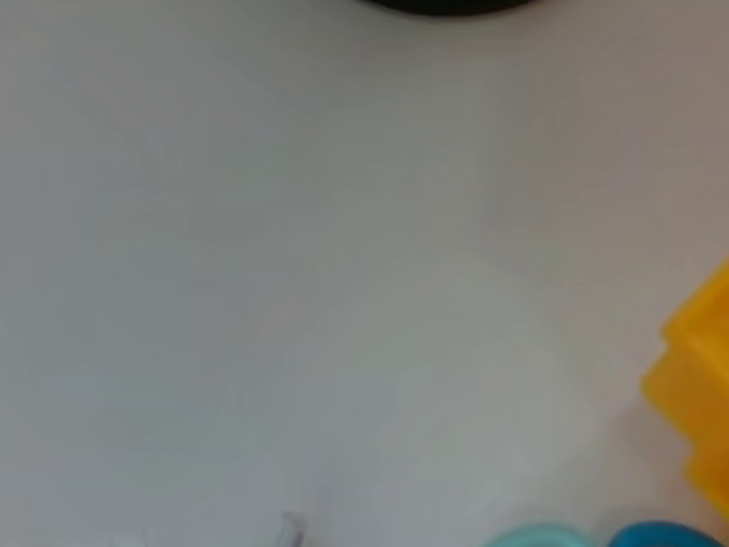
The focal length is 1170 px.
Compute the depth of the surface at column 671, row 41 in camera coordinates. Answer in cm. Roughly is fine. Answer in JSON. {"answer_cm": 24}
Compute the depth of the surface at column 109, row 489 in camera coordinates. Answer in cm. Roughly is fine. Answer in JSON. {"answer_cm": 20}
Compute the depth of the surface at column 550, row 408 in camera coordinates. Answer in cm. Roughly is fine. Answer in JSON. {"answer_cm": 21}
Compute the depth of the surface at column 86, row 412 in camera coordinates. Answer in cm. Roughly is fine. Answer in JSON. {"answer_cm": 21}
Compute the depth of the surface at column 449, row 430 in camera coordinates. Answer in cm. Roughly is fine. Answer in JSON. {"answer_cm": 21}
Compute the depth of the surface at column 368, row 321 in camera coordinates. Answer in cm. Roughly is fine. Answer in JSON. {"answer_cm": 22}
